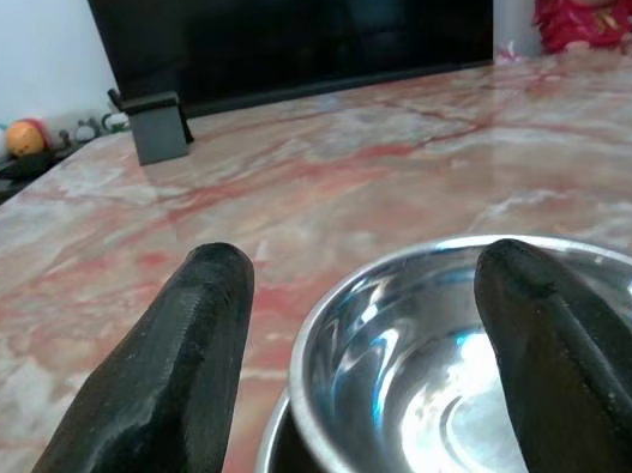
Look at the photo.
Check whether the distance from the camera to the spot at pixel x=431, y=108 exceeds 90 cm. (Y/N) N
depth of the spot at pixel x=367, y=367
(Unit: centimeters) It's roughly 19.7 cm from the lens.
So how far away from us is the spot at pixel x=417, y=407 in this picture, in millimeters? Estimated at 194 mm.
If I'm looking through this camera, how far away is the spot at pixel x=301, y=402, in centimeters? Looks like 15.5 cm.
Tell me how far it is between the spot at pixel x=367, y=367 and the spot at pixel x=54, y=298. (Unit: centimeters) 26.6 cm or so.
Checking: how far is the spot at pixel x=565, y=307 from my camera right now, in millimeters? 70 mm or so.
